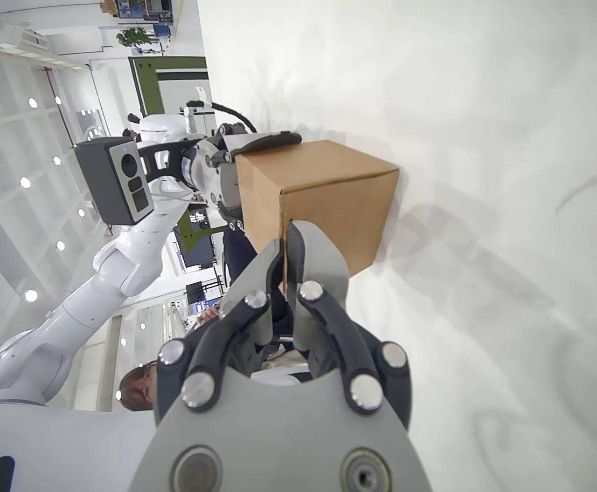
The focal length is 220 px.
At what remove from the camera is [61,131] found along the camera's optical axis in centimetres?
520.4

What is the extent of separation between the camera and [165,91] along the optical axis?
2.418 feet

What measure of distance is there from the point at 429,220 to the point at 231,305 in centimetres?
11.8

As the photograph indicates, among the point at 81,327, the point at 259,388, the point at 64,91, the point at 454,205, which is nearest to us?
the point at 259,388

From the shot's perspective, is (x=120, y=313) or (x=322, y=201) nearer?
(x=322, y=201)

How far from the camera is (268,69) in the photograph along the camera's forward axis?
0.253m

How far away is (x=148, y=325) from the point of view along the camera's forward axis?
581.4cm

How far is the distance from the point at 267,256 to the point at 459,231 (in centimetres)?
10.1

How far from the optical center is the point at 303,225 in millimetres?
112

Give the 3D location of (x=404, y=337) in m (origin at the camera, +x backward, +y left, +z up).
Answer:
(-0.171, -0.090, -0.081)

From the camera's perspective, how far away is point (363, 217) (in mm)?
145

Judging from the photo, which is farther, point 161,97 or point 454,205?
point 161,97

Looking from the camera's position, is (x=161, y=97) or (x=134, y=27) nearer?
(x=161, y=97)

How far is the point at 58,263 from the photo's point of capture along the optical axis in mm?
4566

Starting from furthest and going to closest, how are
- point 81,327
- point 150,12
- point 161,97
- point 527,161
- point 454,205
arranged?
point 150,12, point 161,97, point 81,327, point 454,205, point 527,161

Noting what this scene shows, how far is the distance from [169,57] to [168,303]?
270.93 inches

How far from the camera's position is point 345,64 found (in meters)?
0.150

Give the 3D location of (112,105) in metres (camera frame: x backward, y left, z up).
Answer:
(-5.241, 4.468, 3.238)

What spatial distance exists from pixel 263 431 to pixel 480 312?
0.125 meters

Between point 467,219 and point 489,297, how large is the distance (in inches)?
1.63

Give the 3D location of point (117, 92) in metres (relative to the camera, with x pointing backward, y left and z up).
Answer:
(-5.175, 4.286, 3.530)

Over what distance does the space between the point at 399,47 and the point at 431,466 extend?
322mm

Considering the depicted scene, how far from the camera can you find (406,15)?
0.103 meters
